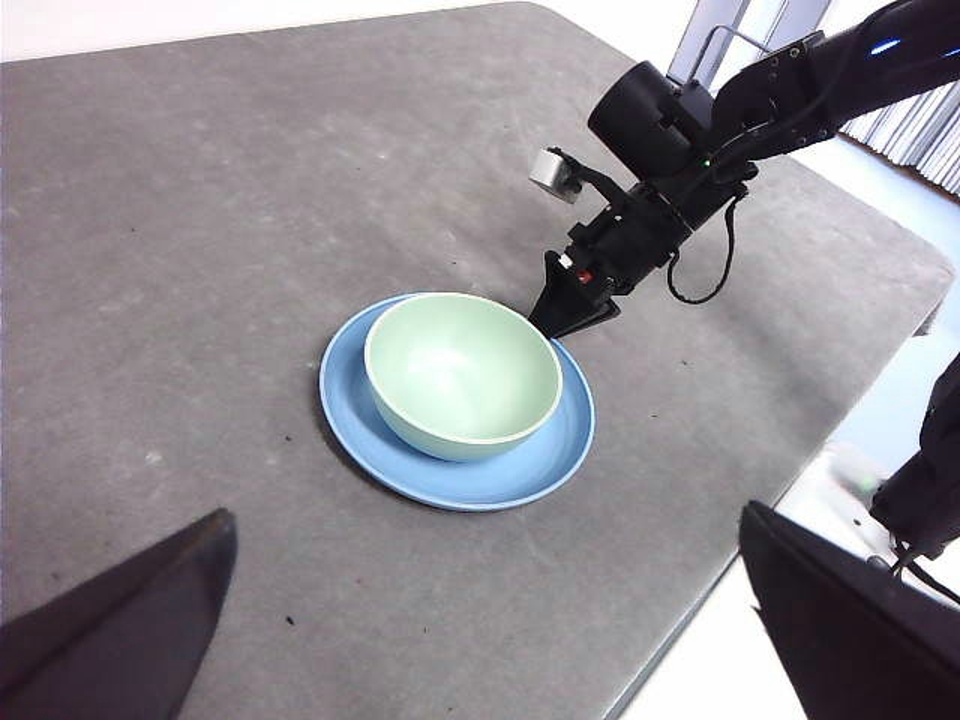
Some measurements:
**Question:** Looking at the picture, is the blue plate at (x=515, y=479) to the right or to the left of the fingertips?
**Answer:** right

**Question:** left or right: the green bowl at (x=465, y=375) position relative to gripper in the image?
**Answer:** left

